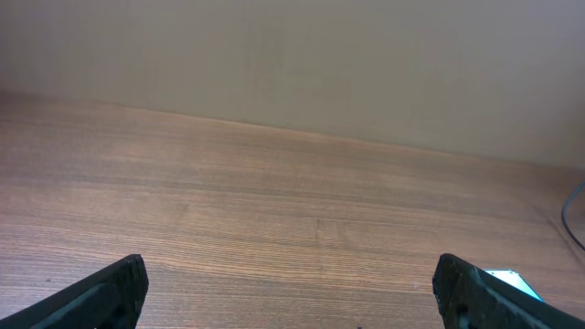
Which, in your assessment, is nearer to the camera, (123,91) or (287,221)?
(287,221)

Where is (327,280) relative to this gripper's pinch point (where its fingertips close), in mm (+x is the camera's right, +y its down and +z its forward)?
(36, 85, 211)

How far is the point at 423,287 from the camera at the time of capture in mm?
318

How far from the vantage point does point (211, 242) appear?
0.323m

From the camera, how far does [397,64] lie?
0.563 m

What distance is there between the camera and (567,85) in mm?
597

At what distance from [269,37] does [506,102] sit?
505 millimetres

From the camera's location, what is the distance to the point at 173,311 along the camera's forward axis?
0.250 meters

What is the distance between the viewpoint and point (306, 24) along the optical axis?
0.521m

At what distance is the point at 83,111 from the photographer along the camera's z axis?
1.757ft

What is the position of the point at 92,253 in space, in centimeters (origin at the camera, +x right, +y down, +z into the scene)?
(-19.5, 8.6, 28.5)

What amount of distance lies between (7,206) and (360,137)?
0.566 m

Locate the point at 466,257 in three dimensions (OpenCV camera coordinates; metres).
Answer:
(0.219, 0.116, 0.372)

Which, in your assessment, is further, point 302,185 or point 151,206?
point 302,185

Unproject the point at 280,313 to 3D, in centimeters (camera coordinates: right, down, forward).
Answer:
(-1.2, 13.3, 26.5)

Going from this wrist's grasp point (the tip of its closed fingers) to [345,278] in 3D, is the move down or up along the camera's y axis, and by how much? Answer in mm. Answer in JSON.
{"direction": "down", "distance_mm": 85}

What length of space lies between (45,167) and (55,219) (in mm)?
114

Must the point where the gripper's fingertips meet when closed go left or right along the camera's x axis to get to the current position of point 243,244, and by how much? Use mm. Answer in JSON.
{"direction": "left", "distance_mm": 54}

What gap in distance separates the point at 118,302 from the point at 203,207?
0.972ft

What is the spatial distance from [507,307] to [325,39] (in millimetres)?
538

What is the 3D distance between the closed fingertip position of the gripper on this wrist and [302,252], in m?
0.246

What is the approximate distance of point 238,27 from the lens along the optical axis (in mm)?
521

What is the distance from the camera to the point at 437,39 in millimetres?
543

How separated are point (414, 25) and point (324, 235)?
0.417 m

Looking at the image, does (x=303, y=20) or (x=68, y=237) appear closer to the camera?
(x=68, y=237)

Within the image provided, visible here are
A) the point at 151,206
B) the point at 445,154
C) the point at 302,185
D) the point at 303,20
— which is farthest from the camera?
the point at 445,154

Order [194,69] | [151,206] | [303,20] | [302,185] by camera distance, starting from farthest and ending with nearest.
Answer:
[194,69] > [303,20] > [302,185] > [151,206]
